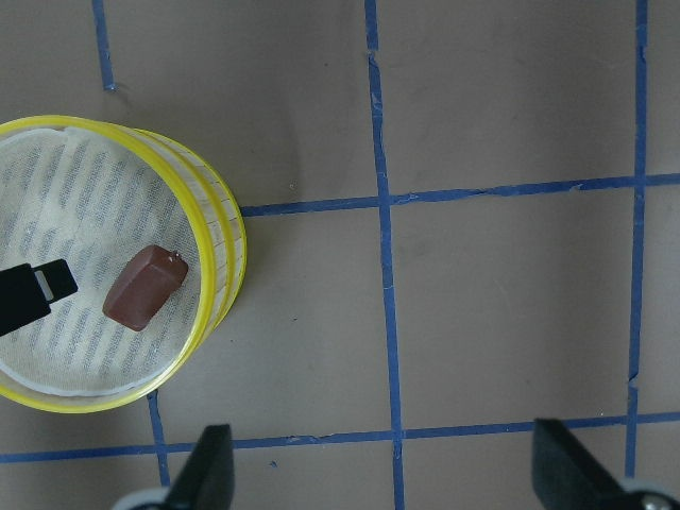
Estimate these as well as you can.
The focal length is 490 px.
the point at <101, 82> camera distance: 45.2 centimetres
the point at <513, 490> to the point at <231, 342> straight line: 33.1 centimetres
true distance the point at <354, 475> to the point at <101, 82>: 45.8 centimetres
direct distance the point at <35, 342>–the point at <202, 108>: 24.5 centimetres
